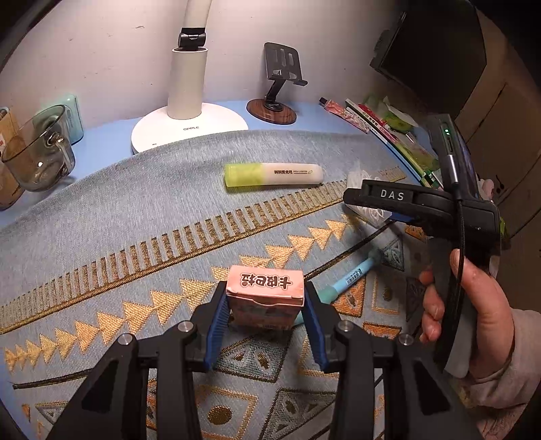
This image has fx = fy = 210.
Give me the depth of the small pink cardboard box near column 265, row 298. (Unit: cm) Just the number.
10.5

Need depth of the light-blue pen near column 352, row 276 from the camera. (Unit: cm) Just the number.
18.6

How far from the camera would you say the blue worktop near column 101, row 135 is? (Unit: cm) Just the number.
21.2

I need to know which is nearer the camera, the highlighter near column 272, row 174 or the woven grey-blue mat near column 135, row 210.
woven grey-blue mat

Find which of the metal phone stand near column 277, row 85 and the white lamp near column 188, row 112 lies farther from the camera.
metal phone stand

